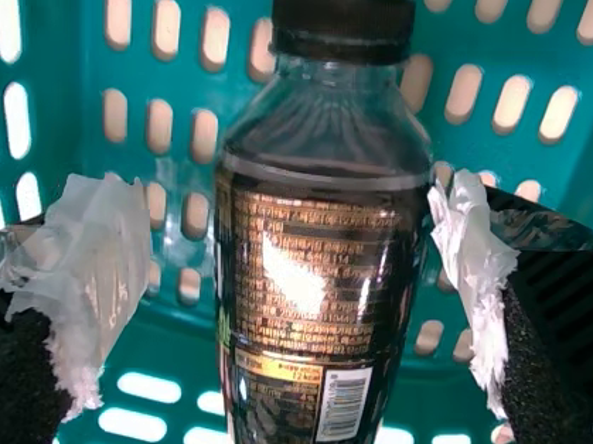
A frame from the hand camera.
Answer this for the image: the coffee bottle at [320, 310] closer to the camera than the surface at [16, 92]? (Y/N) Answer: Y.
